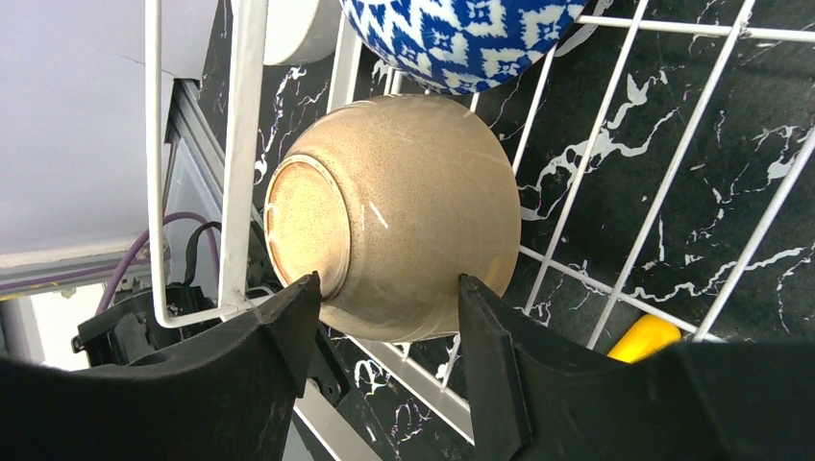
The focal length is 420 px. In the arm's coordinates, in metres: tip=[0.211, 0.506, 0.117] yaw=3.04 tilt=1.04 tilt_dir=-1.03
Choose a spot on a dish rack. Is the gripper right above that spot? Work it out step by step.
Dish rack: pixel (417, 378)
Where the gripper would land: (386, 284)
Offset right in the picture: about -0.029 m, after correcting for the viewing angle (in raw pixels, the point is right of the landing spot)
Offset up in the picture: about -0.061 m
Picture right, in the arm's axes = (cos(yaw), sin(yaw)) = (cos(3.04), sin(3.04)) = (-0.995, 0.101)
Picture up, in the arm's axes = (-sin(yaw), cos(yaw)) = (-0.101, -0.995)
Move = offset right * picture right + offset up * picture up = -0.029 * (-0.995, 0.101) + (-0.061) * (-0.101, -0.995) = (0.035, 0.058) m
Target = tip + move = (0.211, 0.506) + (0.035, 0.058) = (0.246, 0.564) m
Distance to move = sqrt(0.035^2 + 0.058^2) = 0.068 m
Lined up (within 0.02 m)? 0.068 >= 0.02, so no
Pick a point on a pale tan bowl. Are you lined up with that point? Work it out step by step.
Pale tan bowl: pixel (391, 215)
Where the gripper would land: (386, 284)
Offset right in the picture: about 0.007 m
Offset up in the picture: about 0.025 m
Picture right, in the arm's axes = (cos(yaw), sin(yaw)) = (cos(3.04), sin(3.04)) = (-0.995, 0.101)
Picture up, in the arm's axes = (-sin(yaw), cos(yaw)) = (-0.101, -0.995)
Move = offset right * picture right + offset up * picture up = 0.007 * (-0.995, 0.101) + 0.025 * (-0.101, -0.995) = (-0.009, -0.024) m
Target = tip + move = (0.211, 0.506) + (-0.009, -0.024) = (0.202, 0.482) m
Distance to move = sqrt((-0.009)^2 + (-0.024)^2) = 0.026 m
Lined up (within 0.02 m)? 0.026 >= 0.02, so no
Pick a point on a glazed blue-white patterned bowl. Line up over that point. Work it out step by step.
Glazed blue-white patterned bowl: pixel (462, 43)
Where the gripper would land: (386, 284)
Offset right in the picture: about 0.020 m
Offset up in the picture: about 0.081 m
Picture right, in the arm's axes = (cos(yaw), sin(yaw)) = (cos(3.04), sin(3.04)) = (-0.995, 0.101)
Picture up, in the arm's axes = (-sin(yaw), cos(yaw)) = (-0.101, -0.995)
Move = offset right * picture right + offset up * picture up = 0.020 * (-0.995, 0.101) + 0.081 * (-0.101, -0.995) = (-0.028, -0.079) m
Target = tip + move = (0.211, 0.506) + (-0.028, -0.079) = (0.183, 0.427) m
Distance to move = sqrt((-0.028)^2 + (-0.079)^2) = 0.084 m
Lined up before moving (within 0.02 m)? 0.084 >= 0.02, so no
